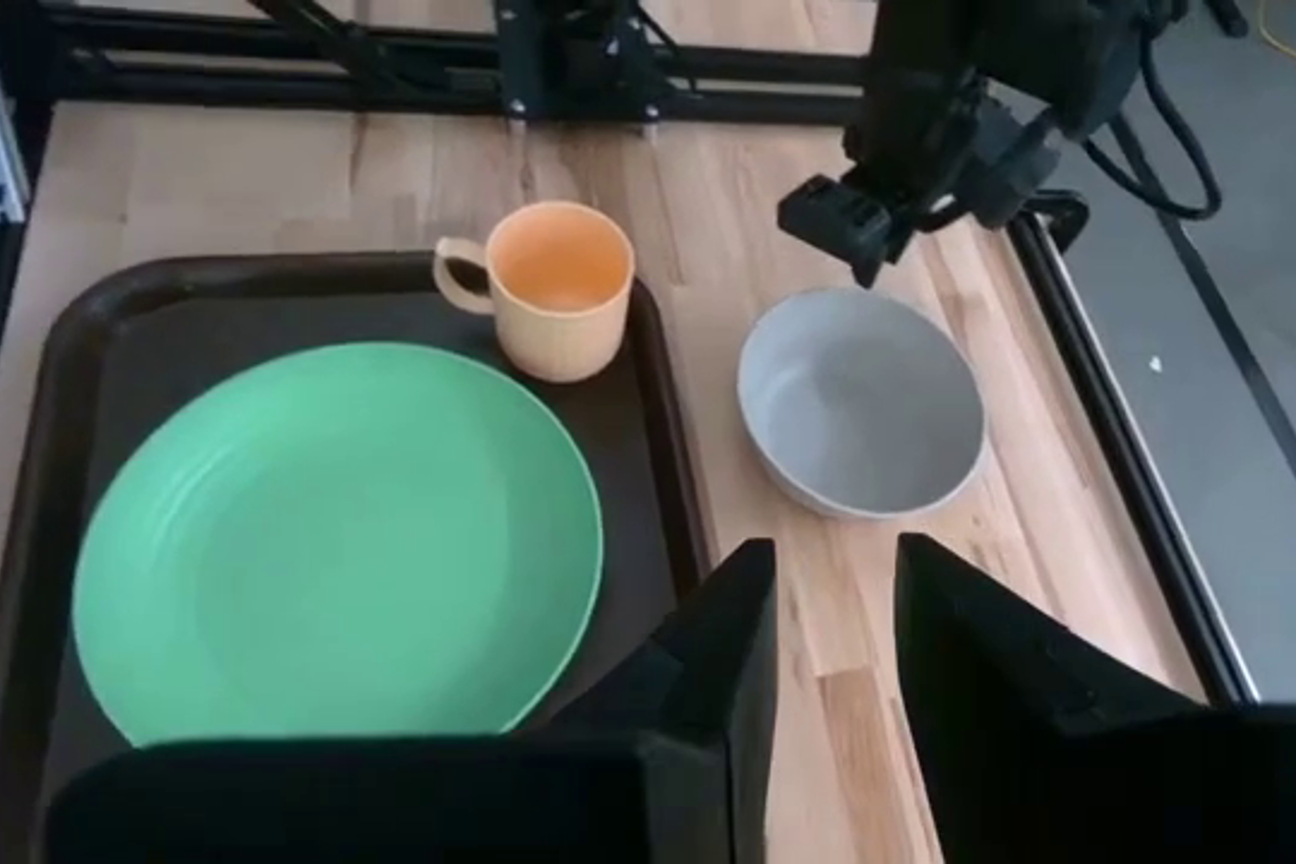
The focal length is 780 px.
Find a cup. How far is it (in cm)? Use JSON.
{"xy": [558, 253], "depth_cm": 50.2}
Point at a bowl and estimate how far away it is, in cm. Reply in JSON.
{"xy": [855, 382], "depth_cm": 58.5}
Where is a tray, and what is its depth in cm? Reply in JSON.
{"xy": [178, 322], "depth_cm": 48.4}
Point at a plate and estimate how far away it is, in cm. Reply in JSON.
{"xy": [339, 577], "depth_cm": 43.5}
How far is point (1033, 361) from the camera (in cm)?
64.3
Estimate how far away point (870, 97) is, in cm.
42.5
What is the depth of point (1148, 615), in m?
0.558
